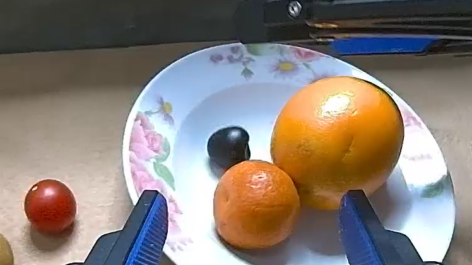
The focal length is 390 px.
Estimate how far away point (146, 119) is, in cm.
18.9
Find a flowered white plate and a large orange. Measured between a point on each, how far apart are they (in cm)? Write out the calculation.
Flowered white plate: at (231, 85), depth ≈ 23.6 cm
Large orange: at (340, 133), depth ≈ 16.6 cm
Offset across the image ≈ 5.6 cm
Depth offset = 23.6 - 16.6 = 7.0 cm
Straight-line distance = √(offset across the image² + depth offset²) = √(5.6² + 7.0²) = 9.0 cm
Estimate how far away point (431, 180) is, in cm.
20.2
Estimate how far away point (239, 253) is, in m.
0.162
